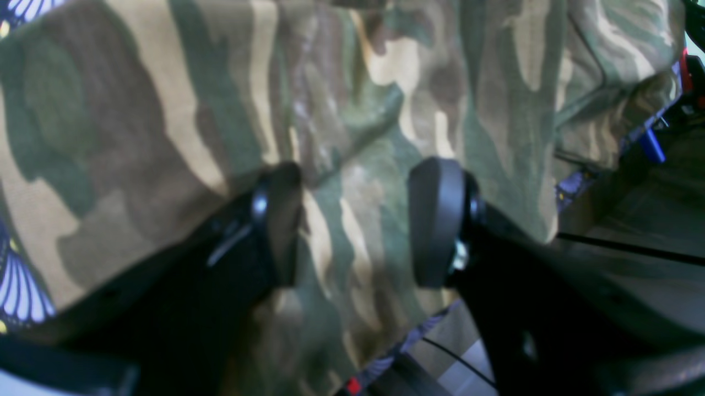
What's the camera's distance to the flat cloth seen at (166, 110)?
The camera is 9.3 cm from the flat cloth seen at (166, 110).
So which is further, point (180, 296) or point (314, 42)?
I'd go with point (314, 42).
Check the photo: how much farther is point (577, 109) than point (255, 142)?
Around 9.2 cm deeper.
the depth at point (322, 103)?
It's roughly 11.4 cm from the lens.
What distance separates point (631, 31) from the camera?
I'd estimate 18.7 cm.
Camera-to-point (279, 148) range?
It's roughly 11.3 cm from the lens.
